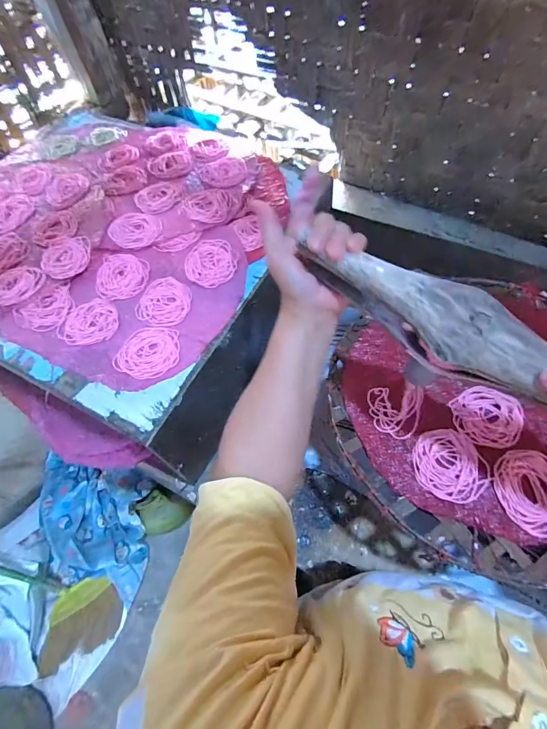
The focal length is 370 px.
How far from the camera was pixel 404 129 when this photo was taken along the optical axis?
2.271ft

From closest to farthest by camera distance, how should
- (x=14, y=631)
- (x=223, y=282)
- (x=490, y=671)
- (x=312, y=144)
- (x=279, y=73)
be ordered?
(x=490, y=671), (x=223, y=282), (x=279, y=73), (x=312, y=144), (x=14, y=631)

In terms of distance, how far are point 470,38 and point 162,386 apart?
66.0 centimetres

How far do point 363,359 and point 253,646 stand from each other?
353mm

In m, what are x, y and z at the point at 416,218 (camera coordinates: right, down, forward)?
(0.299, -0.306, 0.774)

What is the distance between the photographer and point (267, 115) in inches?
36.89

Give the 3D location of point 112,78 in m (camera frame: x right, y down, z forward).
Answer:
(-0.407, -0.723, 0.935)

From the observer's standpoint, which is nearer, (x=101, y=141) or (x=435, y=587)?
(x=435, y=587)

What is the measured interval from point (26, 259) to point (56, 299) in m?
0.092

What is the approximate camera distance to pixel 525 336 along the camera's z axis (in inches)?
10.96

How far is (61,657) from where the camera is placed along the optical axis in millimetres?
1084

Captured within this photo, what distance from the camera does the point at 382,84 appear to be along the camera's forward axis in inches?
25.75

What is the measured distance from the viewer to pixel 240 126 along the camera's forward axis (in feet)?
3.107

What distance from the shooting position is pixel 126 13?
81.4cm

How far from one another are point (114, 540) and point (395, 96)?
4.365 ft

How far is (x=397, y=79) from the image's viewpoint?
63.6 centimetres

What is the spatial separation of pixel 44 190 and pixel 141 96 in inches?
21.37

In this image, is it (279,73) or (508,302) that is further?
(279,73)

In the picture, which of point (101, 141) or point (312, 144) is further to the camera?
point (312, 144)

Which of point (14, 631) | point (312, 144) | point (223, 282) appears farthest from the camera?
point (14, 631)

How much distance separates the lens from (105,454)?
649 mm

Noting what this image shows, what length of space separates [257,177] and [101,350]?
1.283 feet

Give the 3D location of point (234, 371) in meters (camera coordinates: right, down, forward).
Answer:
(-0.057, 0.011, 0.542)
